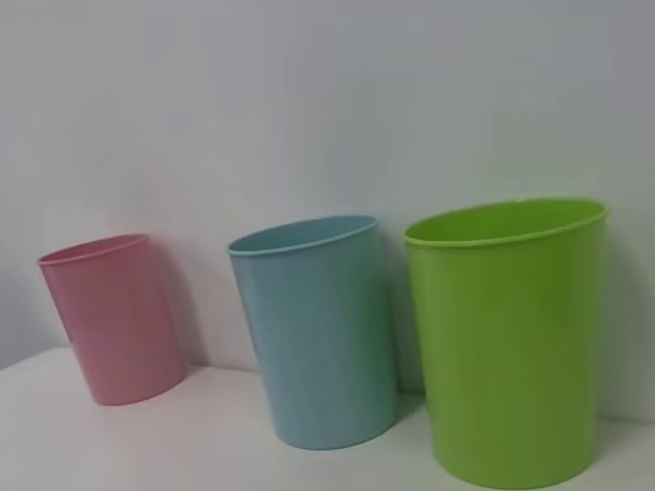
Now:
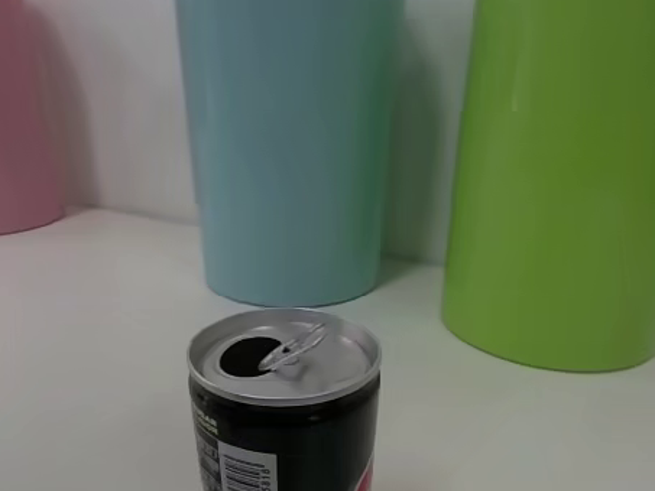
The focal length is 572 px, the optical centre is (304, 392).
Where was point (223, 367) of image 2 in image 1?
out of view
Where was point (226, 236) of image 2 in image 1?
[281, 406]
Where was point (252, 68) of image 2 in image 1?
[281, 312]
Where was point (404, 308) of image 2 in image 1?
[410, 442]
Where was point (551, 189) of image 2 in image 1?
[467, 378]
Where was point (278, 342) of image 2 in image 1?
out of view
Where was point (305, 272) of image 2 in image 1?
[336, 425]
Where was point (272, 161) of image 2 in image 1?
[302, 361]
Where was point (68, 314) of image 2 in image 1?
[185, 466]
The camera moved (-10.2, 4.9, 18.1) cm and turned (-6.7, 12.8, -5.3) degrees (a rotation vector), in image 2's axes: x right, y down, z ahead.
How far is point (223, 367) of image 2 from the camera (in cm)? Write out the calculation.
Match in image 1: out of view, so can't triangulate
Depth by eye ≈ 14.8 cm
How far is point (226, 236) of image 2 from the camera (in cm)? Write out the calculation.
Match in image 1: (281, 406)
Lens distortion: small
With the camera's turn undone = (281, 406) rotated by (6.7, -12.8, 5.3) degrees = (151, 330)
Disparity in y = 330 - 236 = 94 px
Pixels from centre = 330 - 392 = -62 px
Depth = (focal length · move down - pixels from centre · move ahead) / disparity = (572 · 4.9 - (-62) · 18.1) / 94 = (2802.8 - (-1122.2)) / 94 = 3925 / 94 = 41.8 cm
